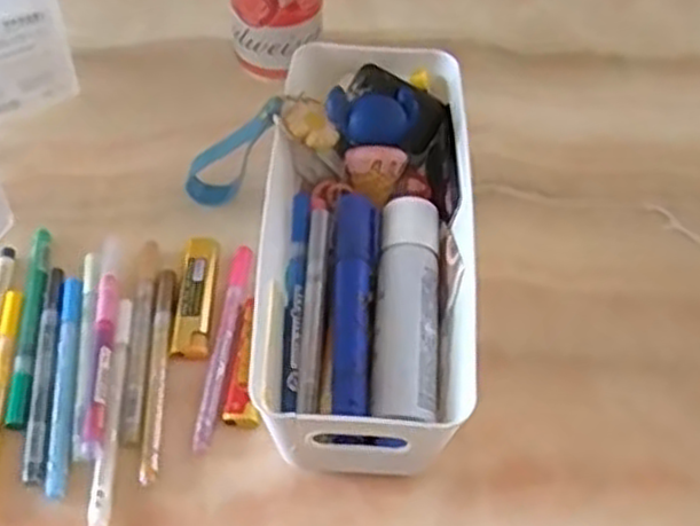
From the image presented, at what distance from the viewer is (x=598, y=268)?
1.759 ft

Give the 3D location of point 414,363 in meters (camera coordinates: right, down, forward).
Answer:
(0.033, 0.051, 0.432)

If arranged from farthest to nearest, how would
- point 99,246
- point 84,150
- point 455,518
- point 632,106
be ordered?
point 632,106 > point 84,150 > point 99,246 > point 455,518

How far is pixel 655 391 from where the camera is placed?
1.556ft

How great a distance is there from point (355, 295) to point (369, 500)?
0.344ft

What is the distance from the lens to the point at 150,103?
1.948 ft

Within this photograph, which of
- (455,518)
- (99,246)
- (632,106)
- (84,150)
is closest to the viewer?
(455,518)

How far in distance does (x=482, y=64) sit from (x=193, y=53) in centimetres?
21.9

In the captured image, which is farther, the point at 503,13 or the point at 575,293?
the point at 503,13

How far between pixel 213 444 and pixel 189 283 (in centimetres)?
10.0

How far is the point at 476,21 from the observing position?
68.6 cm

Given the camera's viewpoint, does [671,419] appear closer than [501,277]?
Yes

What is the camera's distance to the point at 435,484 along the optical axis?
440 millimetres

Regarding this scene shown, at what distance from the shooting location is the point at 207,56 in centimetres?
60.9

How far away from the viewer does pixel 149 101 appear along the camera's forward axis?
0.59 m

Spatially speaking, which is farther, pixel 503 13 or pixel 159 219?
pixel 503 13

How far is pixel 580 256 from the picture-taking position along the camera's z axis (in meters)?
0.54

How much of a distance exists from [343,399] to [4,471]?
0.18 meters

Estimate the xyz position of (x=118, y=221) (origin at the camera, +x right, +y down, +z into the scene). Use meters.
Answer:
(-0.145, -0.026, 0.537)

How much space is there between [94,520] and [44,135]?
0.927ft

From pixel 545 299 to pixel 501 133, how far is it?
148 mm

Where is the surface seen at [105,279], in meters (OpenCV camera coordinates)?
(-0.141, 0.009, 0.496)

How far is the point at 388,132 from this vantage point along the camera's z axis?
1.619 ft
